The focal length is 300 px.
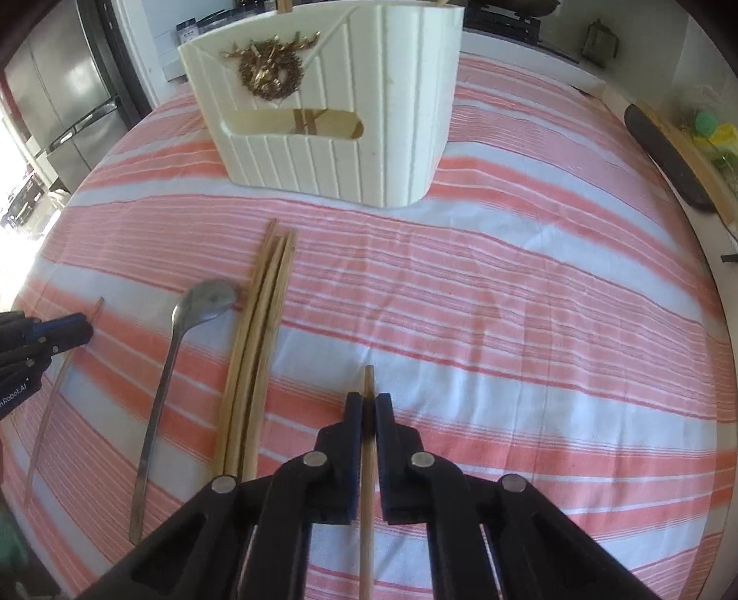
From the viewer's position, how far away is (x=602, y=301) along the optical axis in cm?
14.4

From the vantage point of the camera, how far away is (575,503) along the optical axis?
92mm

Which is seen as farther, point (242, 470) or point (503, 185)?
point (503, 185)

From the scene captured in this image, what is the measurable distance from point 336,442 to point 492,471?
0.079 metres

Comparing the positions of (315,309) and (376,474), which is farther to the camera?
(315,309)

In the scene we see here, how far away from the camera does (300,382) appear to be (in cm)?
13.1

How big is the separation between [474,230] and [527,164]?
0.104m

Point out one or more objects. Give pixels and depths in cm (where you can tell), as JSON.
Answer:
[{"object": "fridge", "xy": [60, 101]}, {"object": "metal spoon", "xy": [171, 370], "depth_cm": 13.1}]

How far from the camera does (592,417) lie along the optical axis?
4.44 inches

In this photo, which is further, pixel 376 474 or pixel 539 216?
pixel 539 216

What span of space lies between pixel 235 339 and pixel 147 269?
0.104 meters

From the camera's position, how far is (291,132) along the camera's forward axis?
0.488 feet

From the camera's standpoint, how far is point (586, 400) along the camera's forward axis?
0.387 feet

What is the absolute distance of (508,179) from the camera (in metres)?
0.192

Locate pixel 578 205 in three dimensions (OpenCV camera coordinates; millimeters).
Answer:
(165, -78, 182)

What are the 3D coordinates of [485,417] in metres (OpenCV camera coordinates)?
(0.054, 0.053, 0.120)

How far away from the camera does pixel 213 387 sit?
12.8cm

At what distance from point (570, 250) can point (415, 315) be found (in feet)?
0.395
